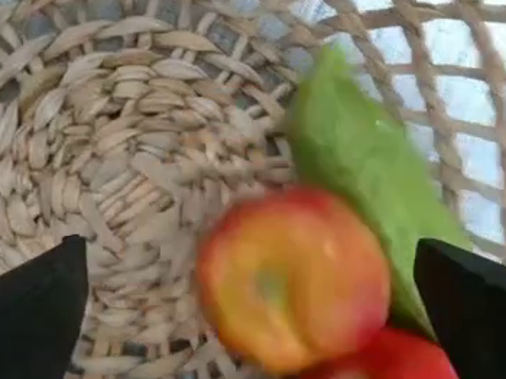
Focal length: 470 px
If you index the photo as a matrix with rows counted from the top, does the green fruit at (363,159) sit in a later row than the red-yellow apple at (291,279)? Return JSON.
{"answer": "no"}

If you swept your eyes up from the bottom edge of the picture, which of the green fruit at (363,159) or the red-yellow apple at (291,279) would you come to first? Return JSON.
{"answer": "the red-yellow apple"}

